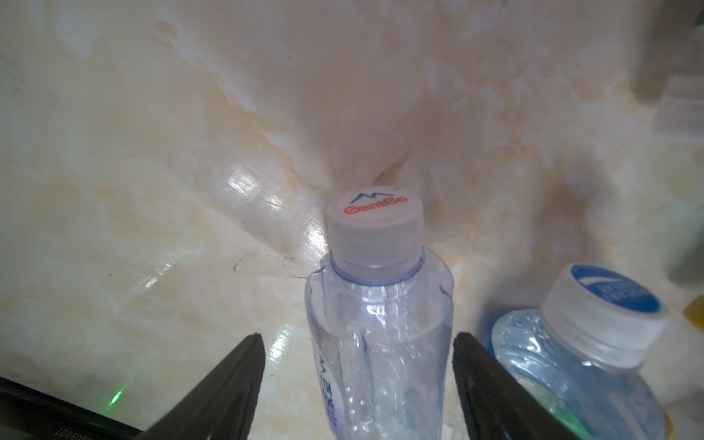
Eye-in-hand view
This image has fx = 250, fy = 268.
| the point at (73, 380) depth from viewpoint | 15.5 cm |
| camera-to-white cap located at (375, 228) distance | 7.3 cm |
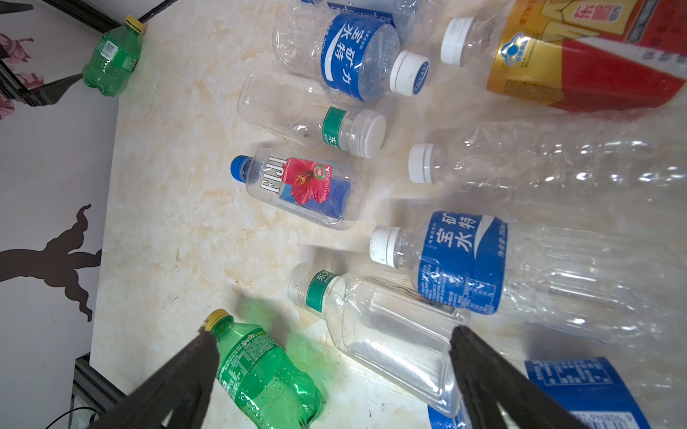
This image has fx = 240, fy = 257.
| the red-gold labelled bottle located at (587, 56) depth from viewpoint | 13.7 cm |
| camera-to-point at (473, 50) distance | 18.1 cm |
